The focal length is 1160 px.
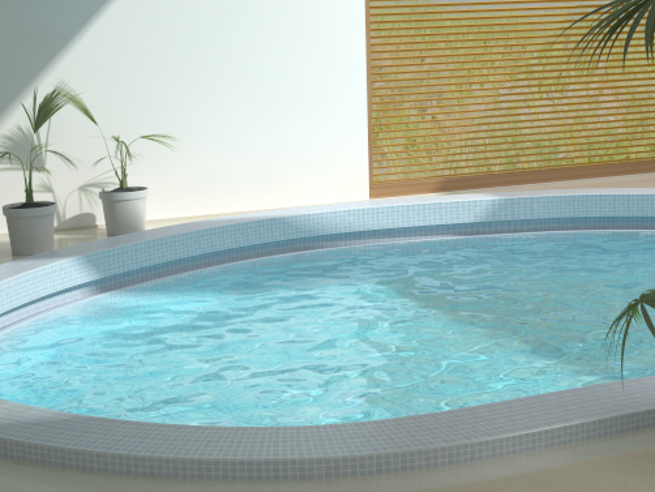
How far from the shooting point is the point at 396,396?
589 centimetres

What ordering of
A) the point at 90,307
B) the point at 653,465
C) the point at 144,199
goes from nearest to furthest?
the point at 653,465 → the point at 90,307 → the point at 144,199

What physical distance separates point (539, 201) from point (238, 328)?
4.02 metres

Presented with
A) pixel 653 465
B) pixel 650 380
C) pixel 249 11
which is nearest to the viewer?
pixel 653 465

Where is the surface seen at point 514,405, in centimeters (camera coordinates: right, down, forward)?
(74, 63, 464)

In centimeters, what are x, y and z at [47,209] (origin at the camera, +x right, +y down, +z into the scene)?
(-212, -28, 865)

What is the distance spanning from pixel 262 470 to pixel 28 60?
20.6 feet

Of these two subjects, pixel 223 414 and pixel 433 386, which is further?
pixel 433 386

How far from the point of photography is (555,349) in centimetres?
669

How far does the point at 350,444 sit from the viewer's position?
423 cm

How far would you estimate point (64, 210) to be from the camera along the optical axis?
385 inches

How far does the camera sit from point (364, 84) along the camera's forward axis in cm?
1071

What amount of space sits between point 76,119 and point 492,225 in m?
3.79

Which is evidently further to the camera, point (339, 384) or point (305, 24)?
point (305, 24)

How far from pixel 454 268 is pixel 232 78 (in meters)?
2.72

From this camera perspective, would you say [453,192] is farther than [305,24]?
Yes

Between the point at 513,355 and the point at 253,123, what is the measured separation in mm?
4481

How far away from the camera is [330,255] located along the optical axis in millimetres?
9719

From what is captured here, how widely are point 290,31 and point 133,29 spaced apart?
1432 millimetres

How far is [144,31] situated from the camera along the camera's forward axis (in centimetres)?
983

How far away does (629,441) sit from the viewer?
14.6ft

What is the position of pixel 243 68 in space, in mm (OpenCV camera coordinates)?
(-747, -1570, 10228)

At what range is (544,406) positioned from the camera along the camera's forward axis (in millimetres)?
4614
